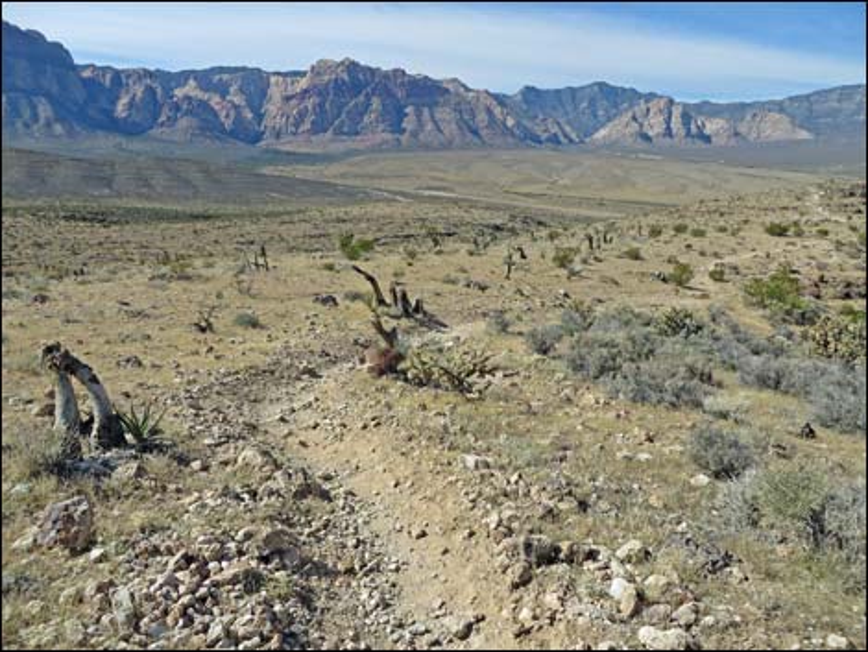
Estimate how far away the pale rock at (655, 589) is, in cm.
547.3
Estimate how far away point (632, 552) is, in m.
5.980
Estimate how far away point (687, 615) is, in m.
5.141
